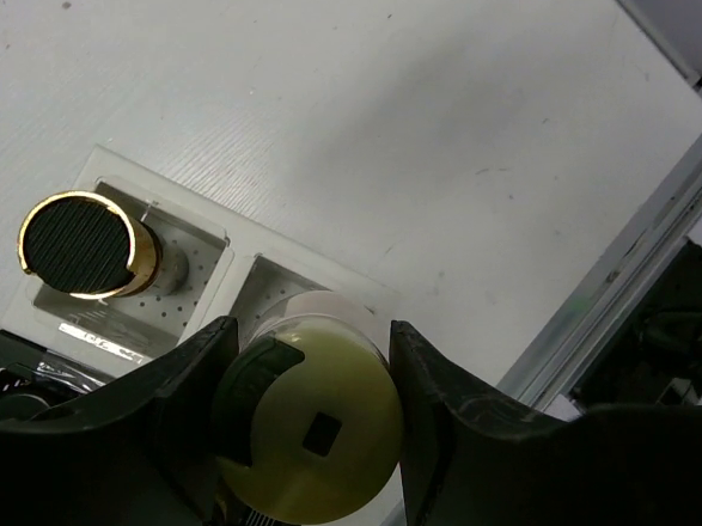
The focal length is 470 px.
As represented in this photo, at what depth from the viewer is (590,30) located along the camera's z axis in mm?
473

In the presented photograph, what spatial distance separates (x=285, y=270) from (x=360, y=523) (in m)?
0.253

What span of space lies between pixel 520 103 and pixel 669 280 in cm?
22.6

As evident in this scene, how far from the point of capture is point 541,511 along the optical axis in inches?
2.01

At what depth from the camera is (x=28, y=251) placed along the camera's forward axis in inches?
6.82

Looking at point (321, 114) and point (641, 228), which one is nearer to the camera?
point (321, 114)

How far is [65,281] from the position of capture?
17.6 cm

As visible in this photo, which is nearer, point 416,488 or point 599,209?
point 416,488

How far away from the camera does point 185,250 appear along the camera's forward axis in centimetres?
34.6

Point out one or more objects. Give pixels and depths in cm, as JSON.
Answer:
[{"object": "amber-yellow bottle", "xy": [346, 469], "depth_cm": 10.7}, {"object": "cream-white bottle", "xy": [316, 445], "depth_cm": 10.6}, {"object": "white organizer", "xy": [239, 240], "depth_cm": 25.5}]

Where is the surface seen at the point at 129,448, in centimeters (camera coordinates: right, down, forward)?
(-3.4, 2.9, 7.0)

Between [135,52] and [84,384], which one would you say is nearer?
[84,384]

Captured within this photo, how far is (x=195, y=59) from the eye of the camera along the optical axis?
38.5 cm

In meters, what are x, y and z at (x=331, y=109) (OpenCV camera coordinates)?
(-0.017, -0.133, 0.408)

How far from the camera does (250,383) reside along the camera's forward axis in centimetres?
10.6

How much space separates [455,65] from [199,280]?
0.981 feet

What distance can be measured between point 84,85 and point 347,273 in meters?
0.273

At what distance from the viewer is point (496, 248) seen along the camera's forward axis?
0.435 metres
